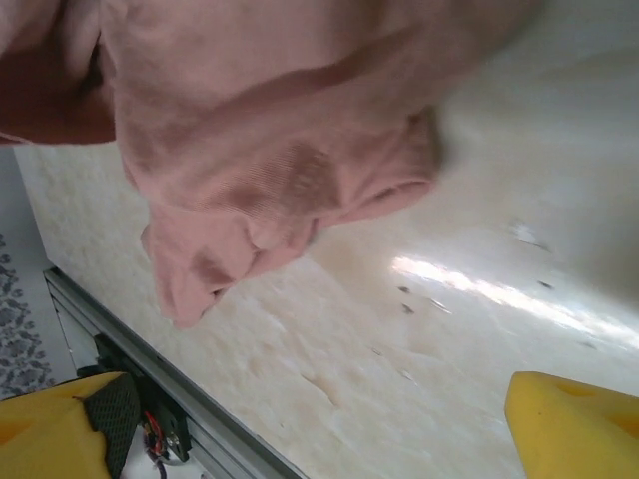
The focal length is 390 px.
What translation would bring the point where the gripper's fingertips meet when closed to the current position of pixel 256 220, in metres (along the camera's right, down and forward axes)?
(-0.023, -0.044, 0.047)

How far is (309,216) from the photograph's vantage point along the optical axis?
0.443 feet

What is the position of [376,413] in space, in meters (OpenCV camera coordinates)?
(0.027, 0.081, 0.188)

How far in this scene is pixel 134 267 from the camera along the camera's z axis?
1.128 ft

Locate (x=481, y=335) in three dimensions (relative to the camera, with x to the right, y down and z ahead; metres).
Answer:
(0.057, 0.032, 0.137)

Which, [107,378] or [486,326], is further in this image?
[486,326]

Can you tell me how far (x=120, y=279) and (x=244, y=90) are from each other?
312 mm

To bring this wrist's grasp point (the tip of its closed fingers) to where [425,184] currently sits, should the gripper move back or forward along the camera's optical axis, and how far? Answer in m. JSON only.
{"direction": "forward", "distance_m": 0.027}

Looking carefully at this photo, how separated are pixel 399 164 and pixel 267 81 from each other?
50mm

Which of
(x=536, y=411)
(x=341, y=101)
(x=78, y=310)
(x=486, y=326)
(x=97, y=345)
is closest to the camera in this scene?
(x=536, y=411)

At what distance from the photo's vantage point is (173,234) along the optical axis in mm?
233

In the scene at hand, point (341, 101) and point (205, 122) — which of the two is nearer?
point (341, 101)

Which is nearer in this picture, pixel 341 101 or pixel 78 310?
pixel 341 101

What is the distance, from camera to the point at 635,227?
0.322 ft

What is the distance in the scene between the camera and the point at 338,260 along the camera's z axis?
17.2 centimetres

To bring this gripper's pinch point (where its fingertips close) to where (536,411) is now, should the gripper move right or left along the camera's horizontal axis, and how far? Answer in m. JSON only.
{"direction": "right", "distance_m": 0.045}

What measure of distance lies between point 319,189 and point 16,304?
0.679 metres

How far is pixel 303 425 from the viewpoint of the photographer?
0.236 metres

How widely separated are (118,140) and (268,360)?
5.89 inches

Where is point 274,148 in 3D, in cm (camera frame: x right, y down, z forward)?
(-1.5, -3.1, 12.6)

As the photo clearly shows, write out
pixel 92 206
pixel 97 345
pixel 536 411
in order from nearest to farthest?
pixel 536 411 < pixel 92 206 < pixel 97 345

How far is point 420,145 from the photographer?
0.387 feet

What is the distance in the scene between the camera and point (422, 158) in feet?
0.388

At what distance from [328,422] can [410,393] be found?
0.068 metres

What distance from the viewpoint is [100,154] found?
0.315m

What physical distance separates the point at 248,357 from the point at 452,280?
16.2cm

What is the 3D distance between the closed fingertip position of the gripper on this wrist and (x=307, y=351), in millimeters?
118
